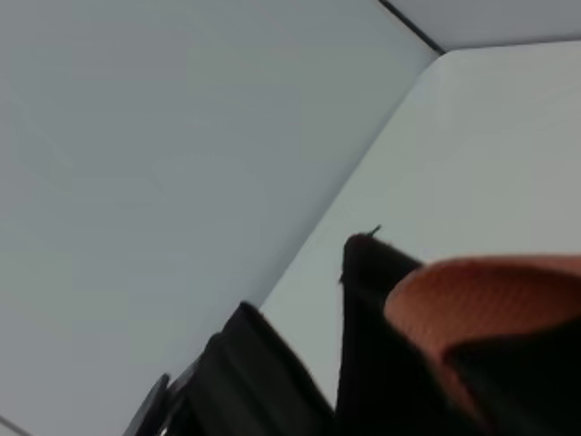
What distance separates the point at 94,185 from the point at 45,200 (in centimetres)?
3.4

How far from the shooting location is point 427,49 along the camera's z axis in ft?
2.613

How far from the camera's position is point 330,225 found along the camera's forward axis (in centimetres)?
76.7

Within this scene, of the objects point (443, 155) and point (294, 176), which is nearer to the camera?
point (443, 155)

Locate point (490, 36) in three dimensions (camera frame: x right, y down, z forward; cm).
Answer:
(13.2, -12.1, 72.9)

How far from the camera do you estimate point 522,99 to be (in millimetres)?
665

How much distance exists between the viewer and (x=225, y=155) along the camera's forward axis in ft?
2.490

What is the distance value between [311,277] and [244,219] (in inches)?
2.63

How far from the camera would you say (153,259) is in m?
0.750

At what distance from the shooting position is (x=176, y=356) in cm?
76.8

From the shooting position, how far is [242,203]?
770 mm

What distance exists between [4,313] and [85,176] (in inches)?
4.12

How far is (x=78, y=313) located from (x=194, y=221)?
0.334 ft

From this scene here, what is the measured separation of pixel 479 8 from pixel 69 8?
0.267 m

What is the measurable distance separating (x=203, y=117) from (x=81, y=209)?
106 mm

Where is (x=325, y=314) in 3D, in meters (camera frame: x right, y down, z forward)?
(0.022, 0.061, 0.695)

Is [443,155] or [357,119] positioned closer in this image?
[443,155]

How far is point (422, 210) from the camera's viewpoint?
2.220ft

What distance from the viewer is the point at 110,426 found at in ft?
2.482

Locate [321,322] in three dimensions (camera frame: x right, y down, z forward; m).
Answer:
(0.019, 0.065, 0.693)
